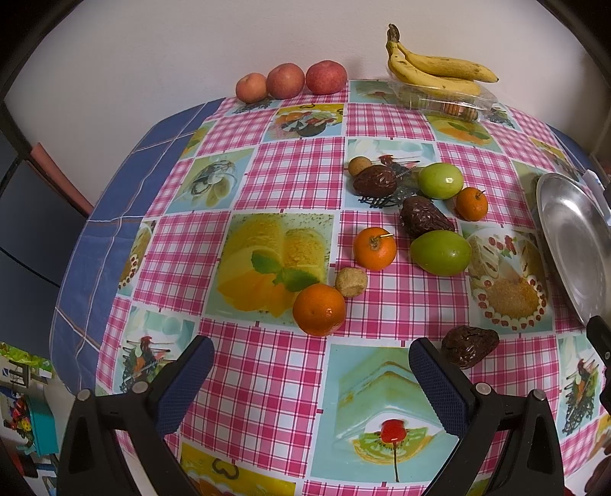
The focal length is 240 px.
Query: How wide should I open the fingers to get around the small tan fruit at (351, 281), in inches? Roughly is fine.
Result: 1 in
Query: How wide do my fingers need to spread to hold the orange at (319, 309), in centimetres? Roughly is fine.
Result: 4 cm
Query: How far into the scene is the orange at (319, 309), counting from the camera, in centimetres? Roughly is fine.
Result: 16 cm
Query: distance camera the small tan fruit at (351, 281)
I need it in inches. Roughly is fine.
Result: 7 in
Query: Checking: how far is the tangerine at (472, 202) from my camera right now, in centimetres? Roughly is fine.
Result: 18 cm
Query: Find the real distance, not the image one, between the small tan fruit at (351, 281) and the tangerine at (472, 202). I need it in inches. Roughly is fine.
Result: 6 in
